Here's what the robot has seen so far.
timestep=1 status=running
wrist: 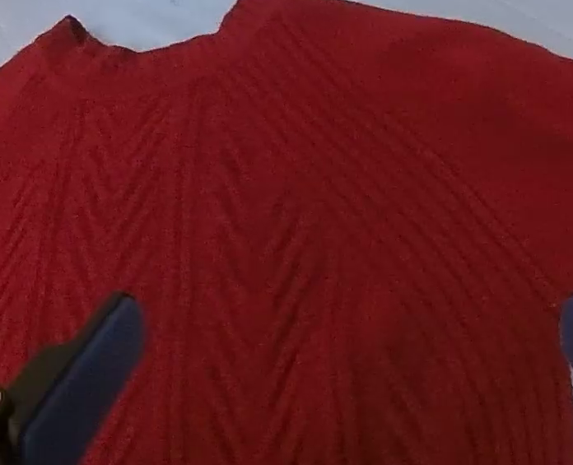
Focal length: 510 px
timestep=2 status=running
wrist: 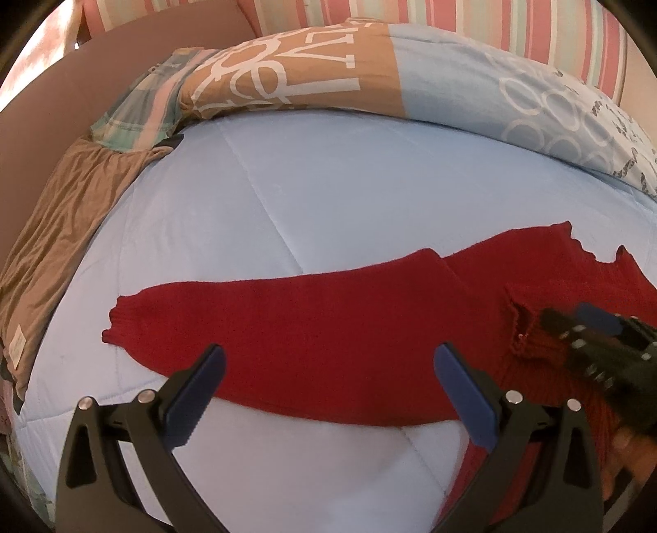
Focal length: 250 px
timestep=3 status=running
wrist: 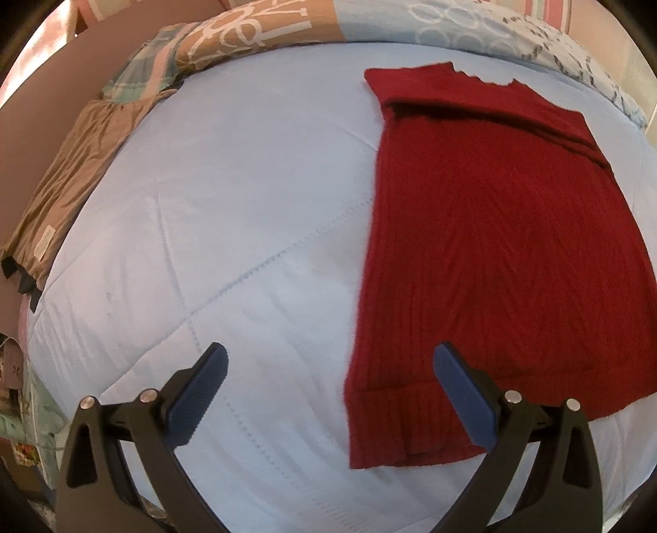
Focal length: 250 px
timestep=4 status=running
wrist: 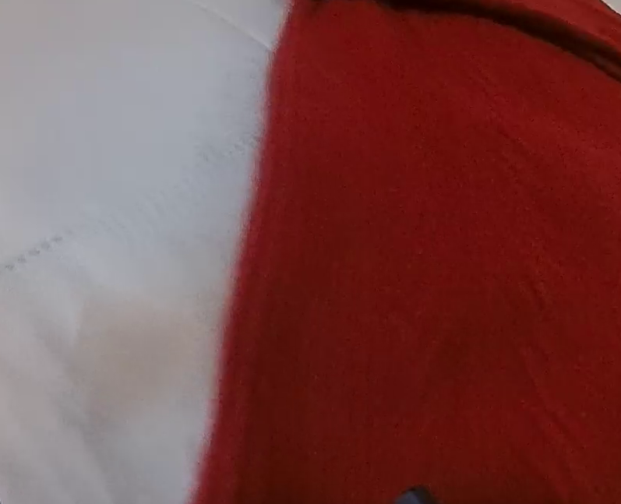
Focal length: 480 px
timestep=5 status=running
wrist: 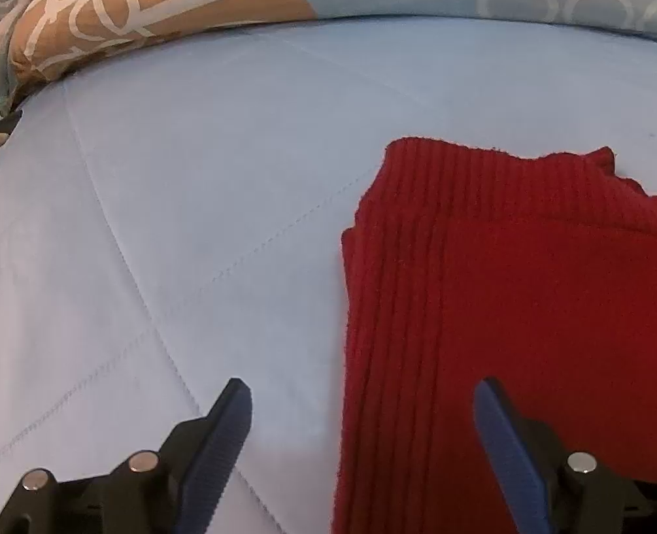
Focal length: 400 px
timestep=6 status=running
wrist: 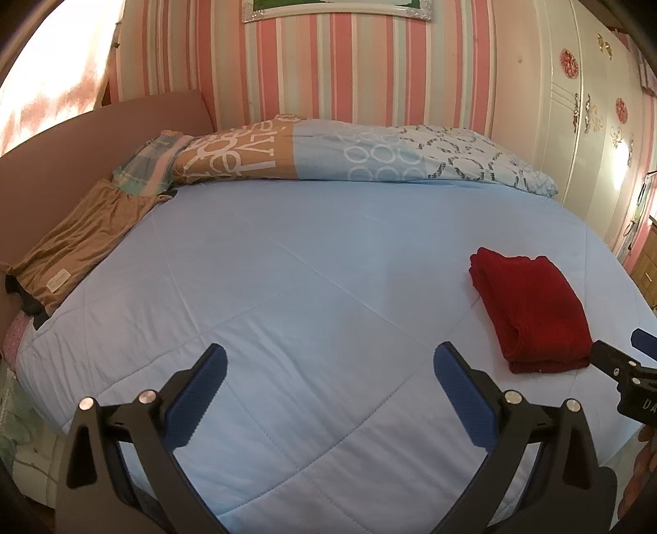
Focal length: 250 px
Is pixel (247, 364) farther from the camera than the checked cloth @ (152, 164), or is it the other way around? The checked cloth @ (152, 164).
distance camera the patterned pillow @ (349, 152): About 0.864 m.
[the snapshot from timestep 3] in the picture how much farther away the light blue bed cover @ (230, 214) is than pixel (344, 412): About 0.091 m.
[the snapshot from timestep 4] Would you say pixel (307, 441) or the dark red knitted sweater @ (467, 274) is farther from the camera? The dark red knitted sweater @ (467, 274).
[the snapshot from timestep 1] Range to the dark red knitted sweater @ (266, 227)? About 0.238 m.
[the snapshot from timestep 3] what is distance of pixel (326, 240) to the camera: About 0.204 m.
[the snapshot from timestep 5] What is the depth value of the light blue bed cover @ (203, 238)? About 0.257 m.
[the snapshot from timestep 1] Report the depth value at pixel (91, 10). About 0.358 m.
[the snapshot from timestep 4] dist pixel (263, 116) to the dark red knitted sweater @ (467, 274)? About 0.102 m.
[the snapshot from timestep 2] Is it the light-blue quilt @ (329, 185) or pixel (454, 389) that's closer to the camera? Pixel (454, 389).
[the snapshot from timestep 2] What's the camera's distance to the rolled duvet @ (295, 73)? About 0.376 m.
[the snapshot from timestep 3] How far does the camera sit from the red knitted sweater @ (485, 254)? About 0.169 m.
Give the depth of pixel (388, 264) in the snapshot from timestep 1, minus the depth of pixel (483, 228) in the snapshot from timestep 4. 0.033 m.
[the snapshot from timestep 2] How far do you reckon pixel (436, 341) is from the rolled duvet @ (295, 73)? About 0.497 m.
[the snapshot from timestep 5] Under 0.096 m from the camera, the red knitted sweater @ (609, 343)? No.
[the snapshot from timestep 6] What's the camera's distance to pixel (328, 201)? About 0.748 m.
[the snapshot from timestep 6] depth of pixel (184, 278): About 0.472 m.
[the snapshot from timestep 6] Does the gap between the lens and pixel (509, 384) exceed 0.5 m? No.
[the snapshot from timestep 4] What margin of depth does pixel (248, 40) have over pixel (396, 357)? About 0.101 m.
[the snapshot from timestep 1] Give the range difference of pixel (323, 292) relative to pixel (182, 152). About -0.045 m.
